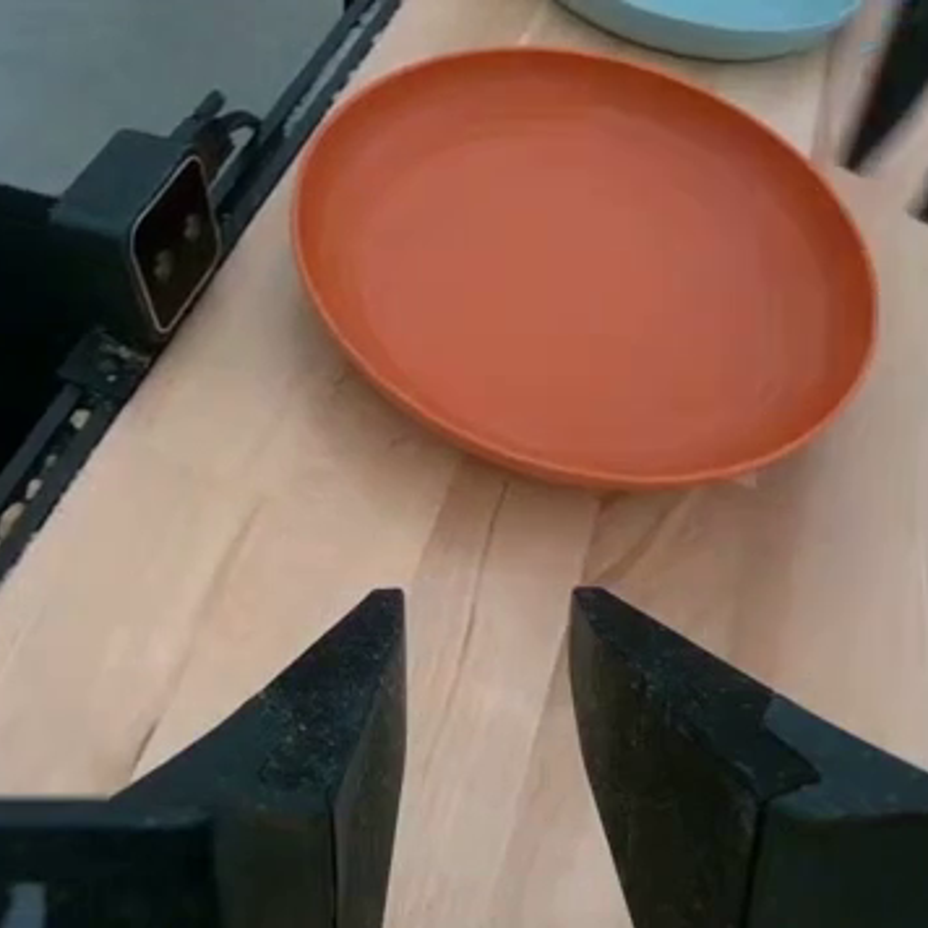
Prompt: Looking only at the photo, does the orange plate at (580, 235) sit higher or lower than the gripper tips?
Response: higher

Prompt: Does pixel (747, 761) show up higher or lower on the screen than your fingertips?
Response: lower

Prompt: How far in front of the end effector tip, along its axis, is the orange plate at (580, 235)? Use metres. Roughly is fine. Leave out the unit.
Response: 0.22

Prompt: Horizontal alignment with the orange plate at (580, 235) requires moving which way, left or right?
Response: right

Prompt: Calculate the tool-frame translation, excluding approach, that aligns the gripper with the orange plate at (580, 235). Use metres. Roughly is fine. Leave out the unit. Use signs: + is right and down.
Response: [0.05, -0.03]

